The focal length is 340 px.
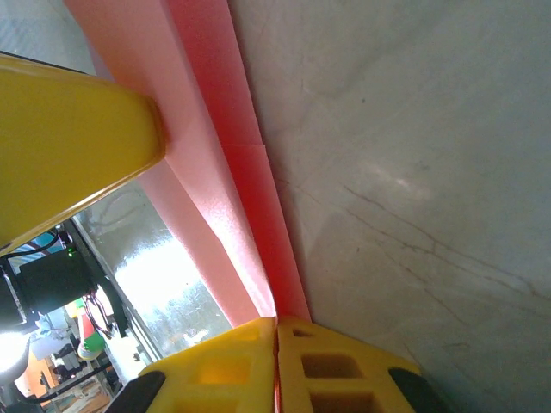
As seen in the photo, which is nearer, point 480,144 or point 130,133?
point 480,144

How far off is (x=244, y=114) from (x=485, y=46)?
0.152 ft

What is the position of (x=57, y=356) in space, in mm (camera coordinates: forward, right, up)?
(3160, -2024, -1407)

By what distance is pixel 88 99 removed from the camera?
0.065 m

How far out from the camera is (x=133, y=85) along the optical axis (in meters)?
0.095

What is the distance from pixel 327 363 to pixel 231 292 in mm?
49

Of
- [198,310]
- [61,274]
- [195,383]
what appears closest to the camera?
[195,383]

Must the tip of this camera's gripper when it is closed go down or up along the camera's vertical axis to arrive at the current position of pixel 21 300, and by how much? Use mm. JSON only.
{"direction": "down", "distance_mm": 63}

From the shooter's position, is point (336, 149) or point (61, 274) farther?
point (61, 274)

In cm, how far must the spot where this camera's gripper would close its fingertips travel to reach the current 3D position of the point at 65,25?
16.4

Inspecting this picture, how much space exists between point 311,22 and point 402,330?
0.056 metres

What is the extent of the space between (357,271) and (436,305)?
0.051 ft

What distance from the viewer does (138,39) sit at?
0.279 ft

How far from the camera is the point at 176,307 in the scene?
0.183 m

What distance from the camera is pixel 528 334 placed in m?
0.045

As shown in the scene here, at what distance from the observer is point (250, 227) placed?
0.276 ft

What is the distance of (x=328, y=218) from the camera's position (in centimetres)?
6.7

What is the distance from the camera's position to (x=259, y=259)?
8.6 cm

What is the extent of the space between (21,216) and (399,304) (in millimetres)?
71

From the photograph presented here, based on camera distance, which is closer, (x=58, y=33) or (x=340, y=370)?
(x=340, y=370)

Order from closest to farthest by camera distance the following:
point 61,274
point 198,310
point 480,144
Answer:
point 480,144, point 198,310, point 61,274

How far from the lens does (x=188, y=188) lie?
9.9cm

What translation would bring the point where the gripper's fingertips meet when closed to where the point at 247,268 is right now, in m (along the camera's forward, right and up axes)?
(0.002, -0.008, 0.018)

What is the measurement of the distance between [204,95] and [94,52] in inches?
3.17

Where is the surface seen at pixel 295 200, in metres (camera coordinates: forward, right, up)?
(0.073, 0.005, 0.001)

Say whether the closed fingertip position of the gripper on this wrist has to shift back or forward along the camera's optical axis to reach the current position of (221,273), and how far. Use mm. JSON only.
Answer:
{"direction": "forward", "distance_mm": 21}

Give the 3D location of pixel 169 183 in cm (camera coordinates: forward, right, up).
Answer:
(12.0, -3.6, 0.9)
